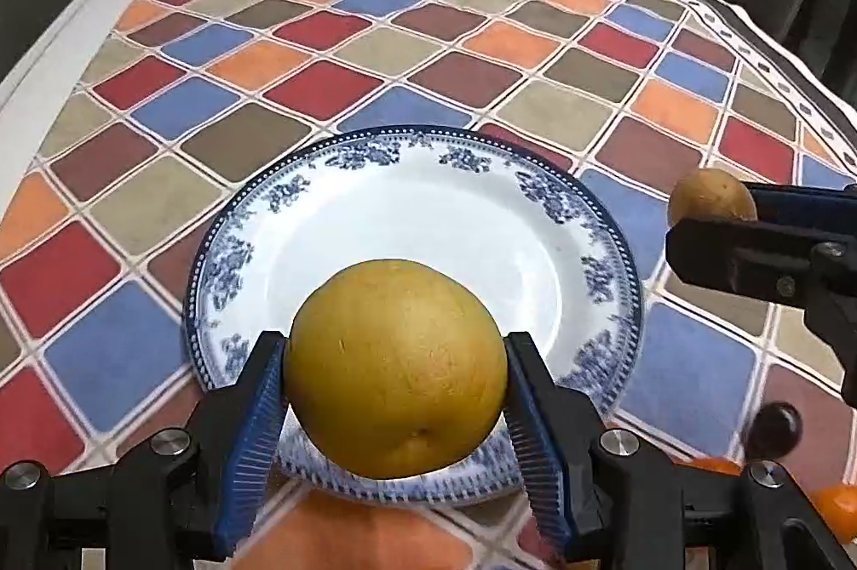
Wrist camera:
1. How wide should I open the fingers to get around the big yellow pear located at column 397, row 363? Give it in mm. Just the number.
45
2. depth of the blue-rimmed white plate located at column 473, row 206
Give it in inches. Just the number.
11.3
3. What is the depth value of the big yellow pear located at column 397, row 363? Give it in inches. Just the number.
3.7
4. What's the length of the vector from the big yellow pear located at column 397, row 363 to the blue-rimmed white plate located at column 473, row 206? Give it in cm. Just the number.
20.0
